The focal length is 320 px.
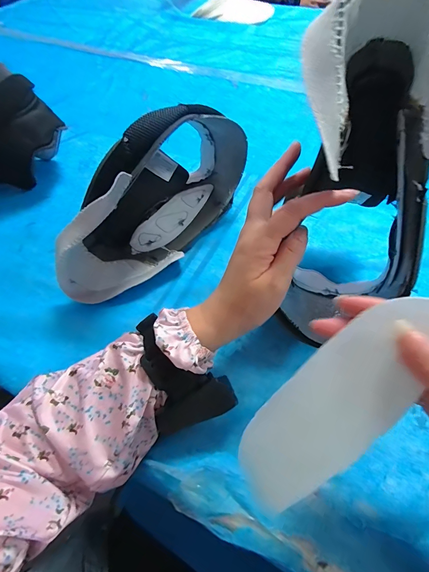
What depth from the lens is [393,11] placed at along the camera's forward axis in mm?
218

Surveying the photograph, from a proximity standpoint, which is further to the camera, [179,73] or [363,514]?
[179,73]

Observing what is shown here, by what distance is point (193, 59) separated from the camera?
29.80 inches

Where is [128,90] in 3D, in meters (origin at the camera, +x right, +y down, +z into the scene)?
(-0.183, -0.420, 0.675)

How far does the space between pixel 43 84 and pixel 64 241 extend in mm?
573

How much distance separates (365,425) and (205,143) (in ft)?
1.344

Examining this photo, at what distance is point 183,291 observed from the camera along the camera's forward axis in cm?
39.1

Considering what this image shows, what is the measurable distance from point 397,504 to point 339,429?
0.448 ft

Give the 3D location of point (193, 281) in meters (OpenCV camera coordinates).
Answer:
(-0.026, -0.007, 0.399)

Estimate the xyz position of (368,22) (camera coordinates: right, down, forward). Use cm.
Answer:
(11.1, -19.0, 22.4)

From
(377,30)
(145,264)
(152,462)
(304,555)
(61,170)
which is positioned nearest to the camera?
(377,30)

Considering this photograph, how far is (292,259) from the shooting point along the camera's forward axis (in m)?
0.244

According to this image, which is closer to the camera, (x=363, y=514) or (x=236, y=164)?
(x=363, y=514)

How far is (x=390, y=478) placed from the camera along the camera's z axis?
275 mm

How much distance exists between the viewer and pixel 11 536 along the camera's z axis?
0.212m

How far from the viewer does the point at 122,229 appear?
1.326 feet

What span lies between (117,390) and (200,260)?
0.656 ft

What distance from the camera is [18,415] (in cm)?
26.5

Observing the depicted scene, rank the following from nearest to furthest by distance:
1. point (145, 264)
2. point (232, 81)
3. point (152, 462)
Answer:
1. point (152, 462)
2. point (145, 264)
3. point (232, 81)

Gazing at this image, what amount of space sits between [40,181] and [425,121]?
524 millimetres

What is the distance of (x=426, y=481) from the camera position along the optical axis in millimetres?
269

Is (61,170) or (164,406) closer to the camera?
(164,406)

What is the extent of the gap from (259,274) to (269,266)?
0.011 m
